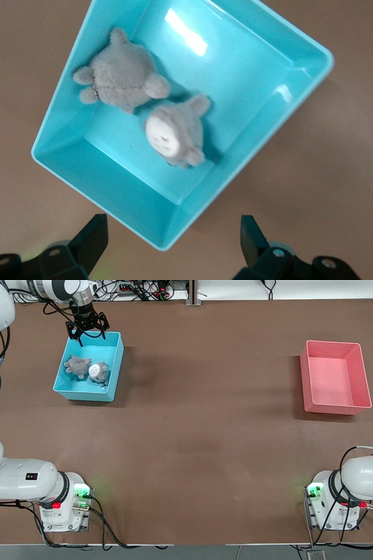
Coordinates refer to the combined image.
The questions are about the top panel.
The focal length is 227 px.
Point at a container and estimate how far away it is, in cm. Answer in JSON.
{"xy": [233, 76], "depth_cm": 33.0}
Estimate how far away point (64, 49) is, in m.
0.368
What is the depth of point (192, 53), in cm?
33.2
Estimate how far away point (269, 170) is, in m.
0.365
